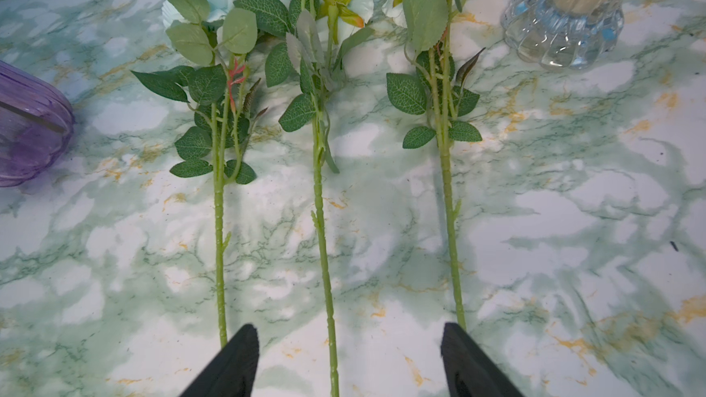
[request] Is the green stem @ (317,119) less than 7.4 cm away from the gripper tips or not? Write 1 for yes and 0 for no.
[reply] 0
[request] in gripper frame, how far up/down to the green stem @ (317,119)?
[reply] up 3.7 cm
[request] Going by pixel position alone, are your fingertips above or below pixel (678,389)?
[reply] above
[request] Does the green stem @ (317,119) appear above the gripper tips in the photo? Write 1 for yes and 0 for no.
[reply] 1
